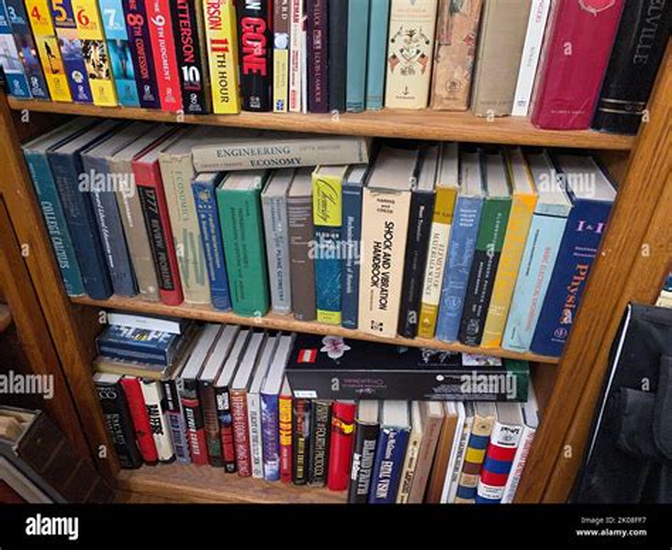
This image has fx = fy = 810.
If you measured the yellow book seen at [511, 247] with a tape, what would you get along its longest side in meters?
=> 0.277
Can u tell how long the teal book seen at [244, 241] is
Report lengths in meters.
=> 0.214
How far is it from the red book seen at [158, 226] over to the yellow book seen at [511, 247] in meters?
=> 0.519
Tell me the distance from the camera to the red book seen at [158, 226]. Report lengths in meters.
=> 1.211
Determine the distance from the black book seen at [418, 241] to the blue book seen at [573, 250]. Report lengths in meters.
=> 0.211
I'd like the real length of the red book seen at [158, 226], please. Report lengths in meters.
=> 0.233
